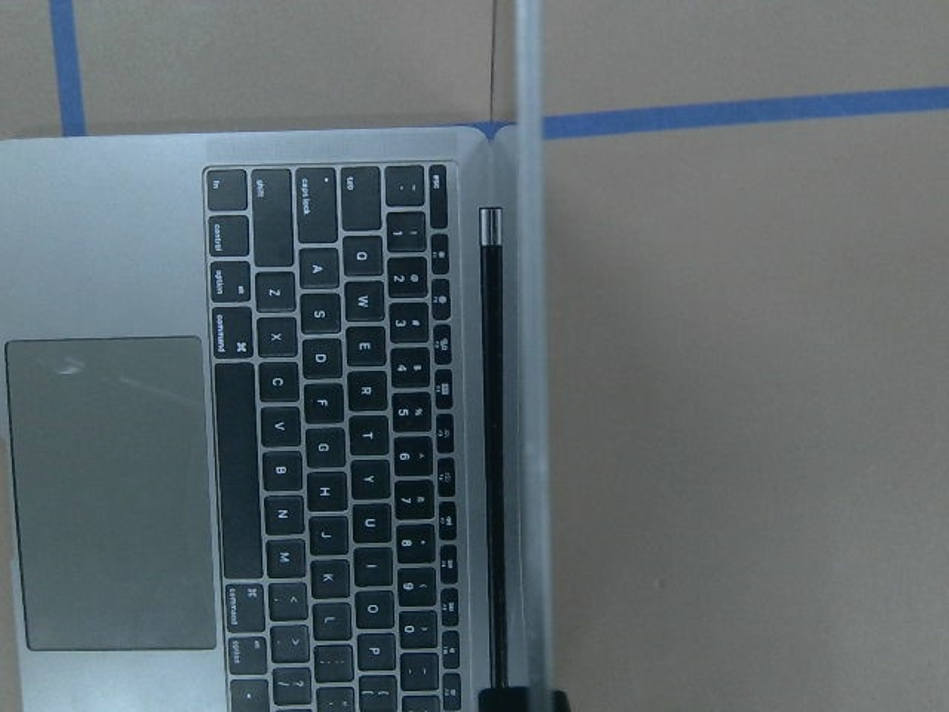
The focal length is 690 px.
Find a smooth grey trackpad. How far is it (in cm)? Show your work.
Pixel: (107, 411)
Endpoints: (103, 340), (119, 648)
Size in pixels = sqrt((119 - 103)**2 + (648 - 340)**2) = 308 px
True size ~ 13.5 cm
Distance = focal length * true size / size in pixels = 690 * 13.5 / 308 = 30.2 cm
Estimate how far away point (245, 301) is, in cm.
28.8
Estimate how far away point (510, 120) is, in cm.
29.9
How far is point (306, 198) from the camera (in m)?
0.29
